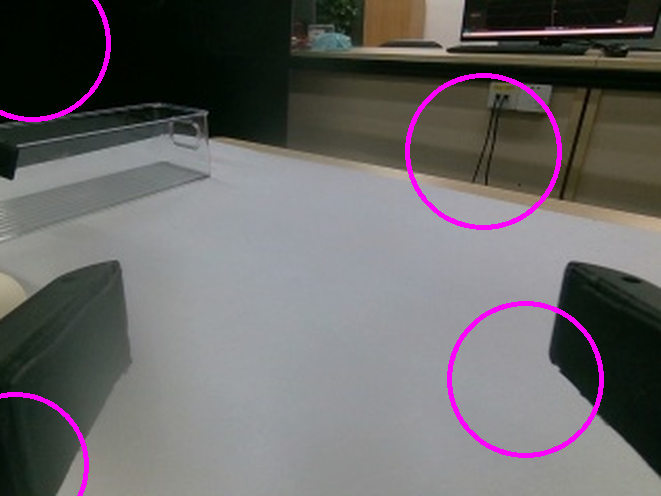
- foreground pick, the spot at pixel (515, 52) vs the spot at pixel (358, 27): the spot at pixel (515, 52)
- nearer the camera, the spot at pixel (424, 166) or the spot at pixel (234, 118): the spot at pixel (234, 118)
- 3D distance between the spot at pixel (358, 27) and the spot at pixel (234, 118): 55.4 inches
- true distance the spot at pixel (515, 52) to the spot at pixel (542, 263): 54.5 inches
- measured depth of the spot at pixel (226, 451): 7.0 inches
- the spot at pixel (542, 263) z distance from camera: 13.0 inches
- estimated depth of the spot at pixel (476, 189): 20.8 inches
